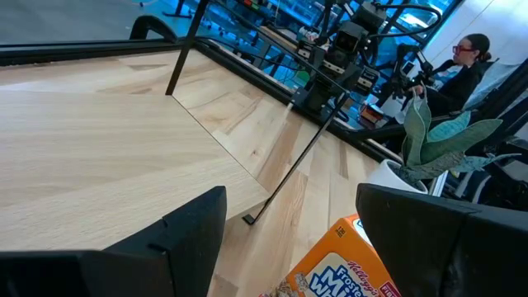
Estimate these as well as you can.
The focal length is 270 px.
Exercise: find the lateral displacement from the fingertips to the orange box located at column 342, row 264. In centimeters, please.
Approximately 4.2 cm right.

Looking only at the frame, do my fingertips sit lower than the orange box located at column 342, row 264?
No.

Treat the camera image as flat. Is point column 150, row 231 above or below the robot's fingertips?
Point column 150, row 231 appears below the robot's fingertips in the camera image.

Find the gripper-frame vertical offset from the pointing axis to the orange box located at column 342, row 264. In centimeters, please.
Shift 7.9 cm down.

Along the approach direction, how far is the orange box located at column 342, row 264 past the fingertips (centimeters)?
It's 4.7 cm.

